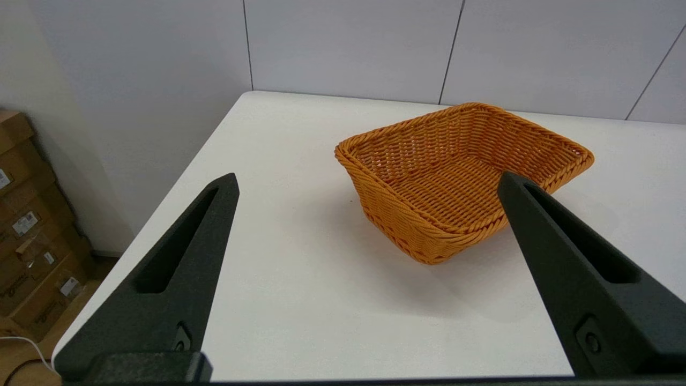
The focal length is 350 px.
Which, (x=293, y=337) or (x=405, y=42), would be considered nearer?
(x=293, y=337)

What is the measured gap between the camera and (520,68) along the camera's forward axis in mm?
677

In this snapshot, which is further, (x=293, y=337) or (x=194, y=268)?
(x=293, y=337)

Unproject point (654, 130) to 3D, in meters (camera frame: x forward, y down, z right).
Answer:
(0.715, -0.141, 0.640)

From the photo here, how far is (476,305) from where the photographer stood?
0.35m

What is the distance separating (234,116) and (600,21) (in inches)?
26.84

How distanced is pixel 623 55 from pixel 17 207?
4.498ft

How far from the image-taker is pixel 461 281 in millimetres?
369

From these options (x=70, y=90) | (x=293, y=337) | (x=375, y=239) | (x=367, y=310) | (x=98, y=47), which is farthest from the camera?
(x=70, y=90)

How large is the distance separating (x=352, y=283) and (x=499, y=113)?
1.110 feet

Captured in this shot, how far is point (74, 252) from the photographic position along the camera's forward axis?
3.371 feet

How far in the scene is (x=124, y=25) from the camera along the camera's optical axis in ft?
2.14

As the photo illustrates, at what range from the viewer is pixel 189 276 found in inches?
3.12

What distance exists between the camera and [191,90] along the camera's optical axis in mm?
731

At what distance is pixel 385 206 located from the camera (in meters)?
0.36

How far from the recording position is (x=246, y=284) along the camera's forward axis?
0.34 metres

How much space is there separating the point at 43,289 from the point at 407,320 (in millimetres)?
1083

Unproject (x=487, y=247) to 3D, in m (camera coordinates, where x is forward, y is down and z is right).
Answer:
(0.412, 0.059, 0.167)

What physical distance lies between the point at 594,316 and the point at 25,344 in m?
1.30

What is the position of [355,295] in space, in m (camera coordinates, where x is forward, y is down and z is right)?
(0.345, 0.097, 0.007)

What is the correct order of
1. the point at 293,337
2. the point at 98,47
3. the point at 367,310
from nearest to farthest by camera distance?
the point at 293,337, the point at 367,310, the point at 98,47

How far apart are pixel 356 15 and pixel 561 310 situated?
648mm

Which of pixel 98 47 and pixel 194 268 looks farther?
pixel 98 47
